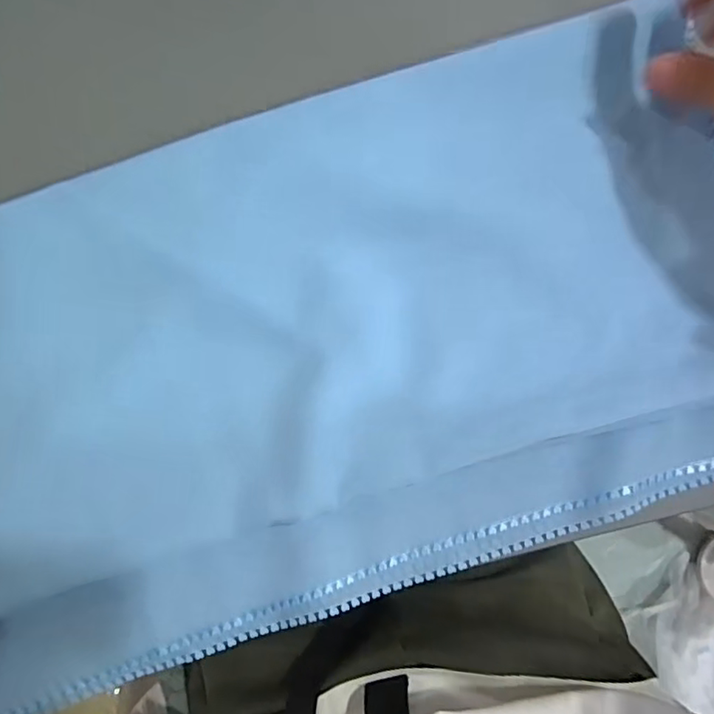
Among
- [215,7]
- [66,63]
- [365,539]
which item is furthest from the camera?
[215,7]

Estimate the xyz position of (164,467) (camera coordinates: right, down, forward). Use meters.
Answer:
(-0.117, 0.069, 0.347)

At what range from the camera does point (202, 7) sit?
1.512 feet

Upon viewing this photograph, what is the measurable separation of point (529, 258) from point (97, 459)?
0.946ft

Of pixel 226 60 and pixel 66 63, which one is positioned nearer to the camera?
pixel 66 63

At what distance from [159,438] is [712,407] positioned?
13.10 inches

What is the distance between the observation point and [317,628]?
46.3cm

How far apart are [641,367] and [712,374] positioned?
0.04 meters

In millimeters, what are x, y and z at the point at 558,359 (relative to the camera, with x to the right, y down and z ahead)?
(116, 4, 327)

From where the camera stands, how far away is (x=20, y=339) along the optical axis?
13.95 inches

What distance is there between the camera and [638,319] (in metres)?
0.33

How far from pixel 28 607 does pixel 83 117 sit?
335 millimetres

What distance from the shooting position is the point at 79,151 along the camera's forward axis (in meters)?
0.44

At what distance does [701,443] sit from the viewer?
0.33m

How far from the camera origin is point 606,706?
327 mm

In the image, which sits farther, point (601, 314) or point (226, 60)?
point (226, 60)

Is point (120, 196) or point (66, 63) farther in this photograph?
point (66, 63)

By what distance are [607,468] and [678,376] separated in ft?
0.22

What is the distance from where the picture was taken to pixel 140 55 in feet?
1.47

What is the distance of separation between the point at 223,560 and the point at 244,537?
0.02 m

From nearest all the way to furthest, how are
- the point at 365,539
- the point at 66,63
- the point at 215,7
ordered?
the point at 365,539 < the point at 66,63 < the point at 215,7

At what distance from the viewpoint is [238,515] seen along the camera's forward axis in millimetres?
332

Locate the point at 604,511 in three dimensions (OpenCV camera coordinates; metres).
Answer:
(0.143, 0.091, 0.320)
